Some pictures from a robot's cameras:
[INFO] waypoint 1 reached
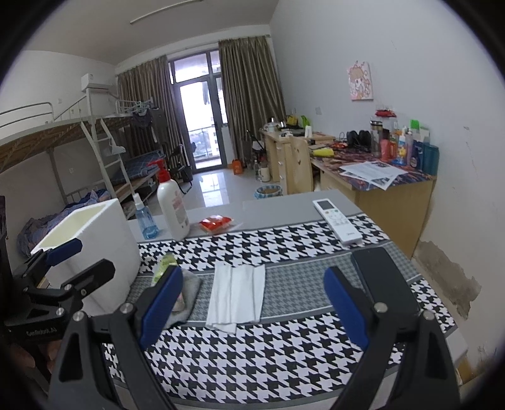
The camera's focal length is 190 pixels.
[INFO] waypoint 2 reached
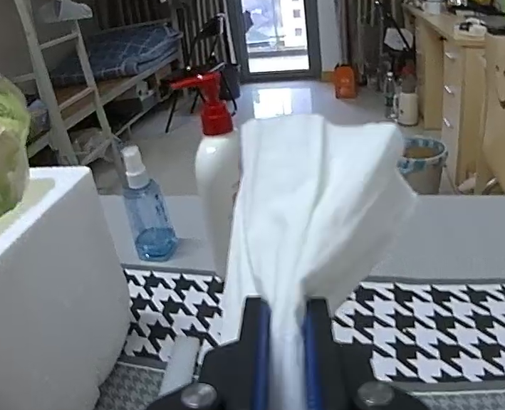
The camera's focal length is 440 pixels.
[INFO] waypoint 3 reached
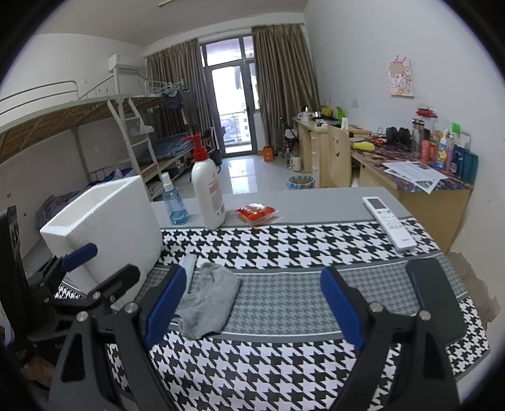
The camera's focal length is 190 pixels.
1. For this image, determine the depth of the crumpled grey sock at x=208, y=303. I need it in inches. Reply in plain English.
I'd estimate 9.6 inches.
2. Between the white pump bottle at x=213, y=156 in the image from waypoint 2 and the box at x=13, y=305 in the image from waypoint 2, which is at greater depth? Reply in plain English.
Looks like the white pump bottle.
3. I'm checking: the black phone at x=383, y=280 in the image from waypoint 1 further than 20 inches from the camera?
No.
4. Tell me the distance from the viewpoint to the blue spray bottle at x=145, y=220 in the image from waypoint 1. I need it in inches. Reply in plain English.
Roughly 18.2 inches from the viewpoint.
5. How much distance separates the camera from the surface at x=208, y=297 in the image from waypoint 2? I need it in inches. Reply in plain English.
Roughly 16.5 inches.
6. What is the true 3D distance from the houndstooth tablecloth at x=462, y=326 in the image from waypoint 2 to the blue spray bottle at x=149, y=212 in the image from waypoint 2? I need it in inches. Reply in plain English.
The distance is about 13.0 inches.
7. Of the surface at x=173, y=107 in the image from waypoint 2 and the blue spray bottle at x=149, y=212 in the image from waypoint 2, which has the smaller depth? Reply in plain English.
The blue spray bottle at x=149, y=212 in the image from waypoint 2 is closest.
